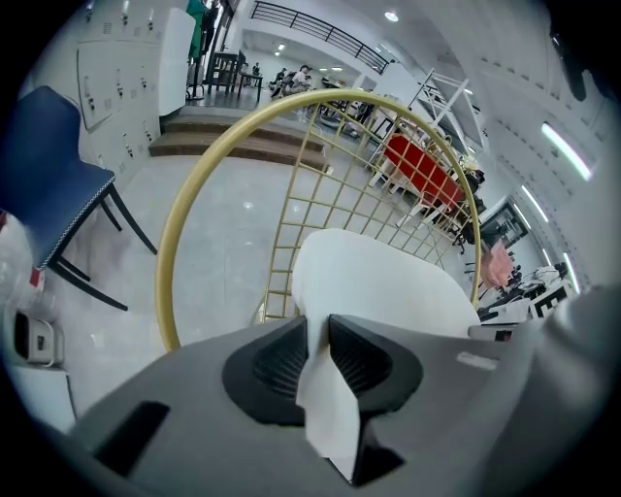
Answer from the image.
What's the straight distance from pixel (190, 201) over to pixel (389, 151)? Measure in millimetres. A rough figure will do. Measured in 3D, the distance from pixel (190, 201) to pixel (389, 151) is 1987 millimeters.
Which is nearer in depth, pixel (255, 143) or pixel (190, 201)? In the comparison between pixel (255, 143) and pixel (190, 201), the closer to the camera is pixel (190, 201).
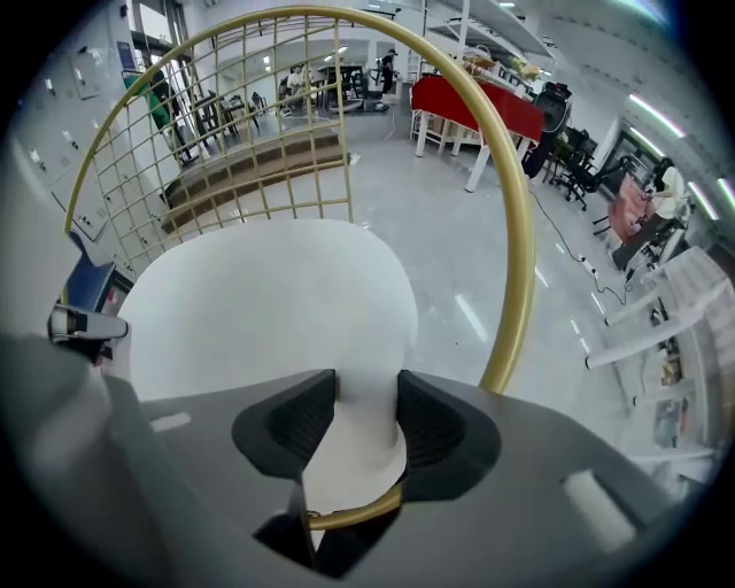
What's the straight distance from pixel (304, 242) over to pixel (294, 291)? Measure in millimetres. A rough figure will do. Measured in 3D, the distance from pixel (304, 242) to pixel (294, 291) is 38 millimeters.
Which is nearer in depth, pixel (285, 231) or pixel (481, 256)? In the comparison between pixel (285, 231) and pixel (481, 256), the closer to the camera is pixel (285, 231).
